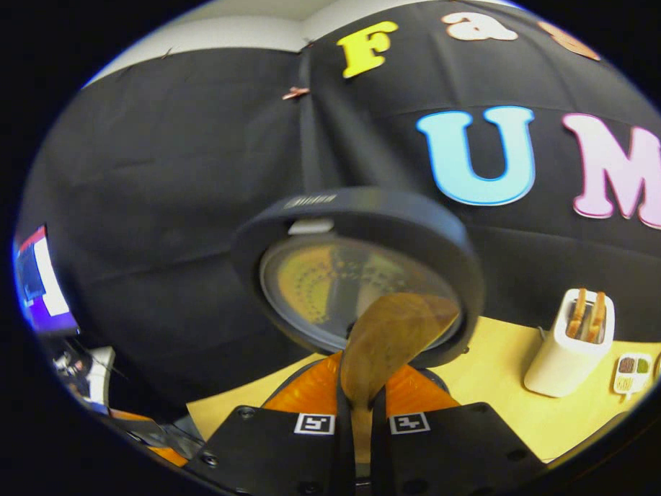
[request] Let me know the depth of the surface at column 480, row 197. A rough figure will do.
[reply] That's 49 cm.
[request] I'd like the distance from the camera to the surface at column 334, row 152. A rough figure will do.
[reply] I'd estimate 66 cm.
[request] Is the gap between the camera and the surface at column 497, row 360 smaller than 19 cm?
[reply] no
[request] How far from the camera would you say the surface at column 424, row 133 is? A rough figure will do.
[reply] The depth is 50 cm.
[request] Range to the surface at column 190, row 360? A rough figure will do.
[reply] Roughly 76 cm from the viewpoint.
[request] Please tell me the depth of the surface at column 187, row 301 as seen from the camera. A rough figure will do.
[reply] Around 83 cm.
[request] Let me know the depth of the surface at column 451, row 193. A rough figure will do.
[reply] Around 53 cm.
